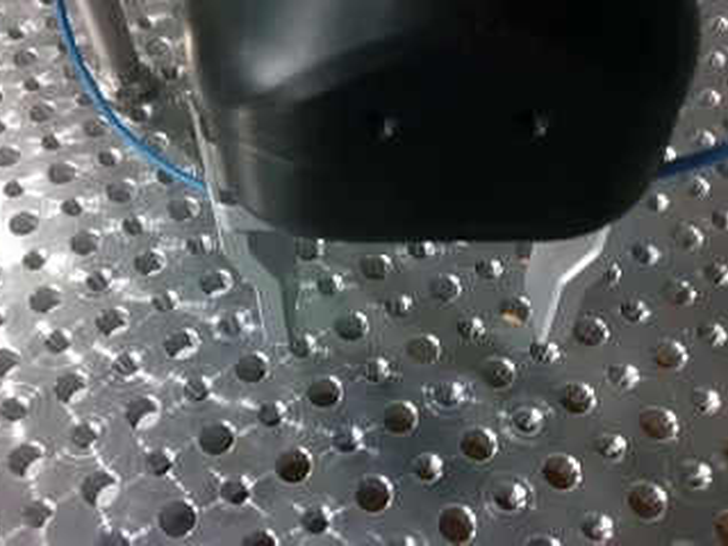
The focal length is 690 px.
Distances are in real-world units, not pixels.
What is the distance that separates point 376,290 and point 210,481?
0.217 ft

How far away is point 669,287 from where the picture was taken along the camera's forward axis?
194 mm

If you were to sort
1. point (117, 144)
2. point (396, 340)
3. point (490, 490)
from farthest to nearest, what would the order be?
point (117, 144) → point (396, 340) → point (490, 490)

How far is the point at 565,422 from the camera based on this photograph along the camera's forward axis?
170mm

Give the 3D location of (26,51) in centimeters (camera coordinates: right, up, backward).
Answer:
(-11.7, 7.7, -24.2)

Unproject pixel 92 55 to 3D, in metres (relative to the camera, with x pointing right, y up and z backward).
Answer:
(-0.093, 0.074, -0.240)

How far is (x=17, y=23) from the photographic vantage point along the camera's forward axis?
24.9 centimetres

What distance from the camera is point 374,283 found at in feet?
0.631

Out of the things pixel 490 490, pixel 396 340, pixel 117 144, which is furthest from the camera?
pixel 117 144

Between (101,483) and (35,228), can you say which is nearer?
(101,483)

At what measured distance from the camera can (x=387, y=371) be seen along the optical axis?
17.8 cm

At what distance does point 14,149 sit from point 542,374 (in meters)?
0.173

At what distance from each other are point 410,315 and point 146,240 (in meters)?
0.079

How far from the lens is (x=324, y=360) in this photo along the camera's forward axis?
0.180 m

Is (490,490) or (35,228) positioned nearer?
(490,490)

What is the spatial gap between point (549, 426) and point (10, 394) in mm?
135

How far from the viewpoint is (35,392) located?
0.175m

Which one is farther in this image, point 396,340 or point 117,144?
point 117,144

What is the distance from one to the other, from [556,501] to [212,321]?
98 mm

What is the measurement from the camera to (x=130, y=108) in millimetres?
227

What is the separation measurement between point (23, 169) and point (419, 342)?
0.436ft

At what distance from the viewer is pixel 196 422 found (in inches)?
6.70

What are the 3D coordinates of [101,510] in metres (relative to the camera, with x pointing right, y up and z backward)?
(-0.061, -0.055, -0.159)
